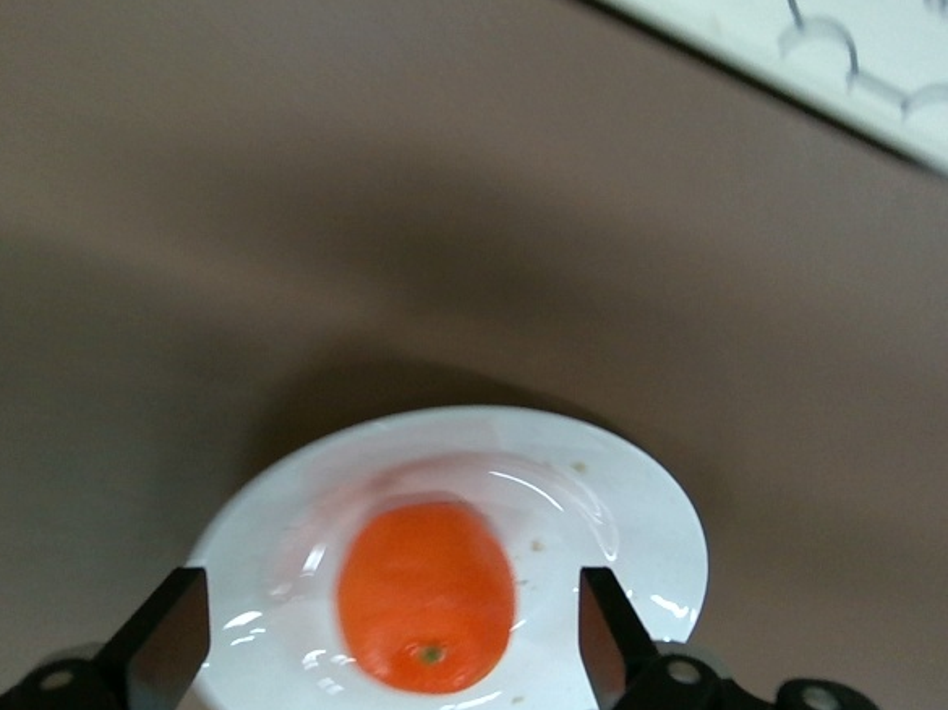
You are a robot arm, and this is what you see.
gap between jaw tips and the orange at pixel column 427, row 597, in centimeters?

Approx. 8.7 centimeters.

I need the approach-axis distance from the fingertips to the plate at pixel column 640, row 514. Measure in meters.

Approx. 0.108 meters.

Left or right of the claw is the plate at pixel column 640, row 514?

Right.

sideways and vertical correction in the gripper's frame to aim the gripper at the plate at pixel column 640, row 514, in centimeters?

Right 10.0 centimeters, down 2.2 centimeters.

